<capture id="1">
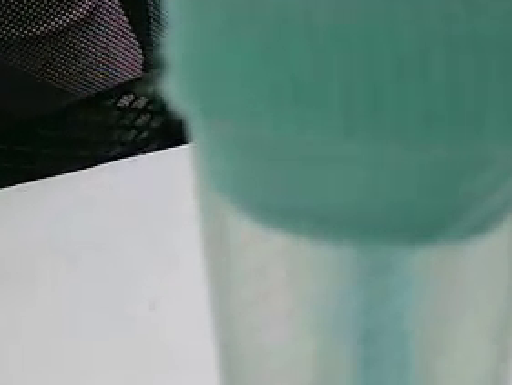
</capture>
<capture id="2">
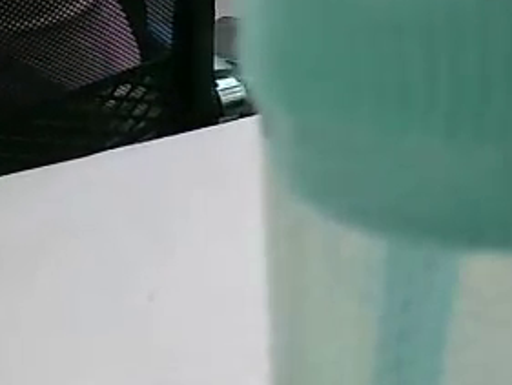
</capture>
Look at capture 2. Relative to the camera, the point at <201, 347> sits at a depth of 0.327 m.
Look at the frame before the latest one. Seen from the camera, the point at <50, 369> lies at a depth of 0.328 m.
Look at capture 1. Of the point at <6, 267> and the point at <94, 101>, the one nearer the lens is the point at <6, 267>.
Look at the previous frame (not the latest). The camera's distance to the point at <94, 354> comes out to 0.334 m.
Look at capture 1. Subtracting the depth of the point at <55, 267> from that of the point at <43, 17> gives 0.277 m.
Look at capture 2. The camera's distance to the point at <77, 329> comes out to 0.342 m.
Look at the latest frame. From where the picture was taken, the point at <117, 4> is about 0.702 m away.
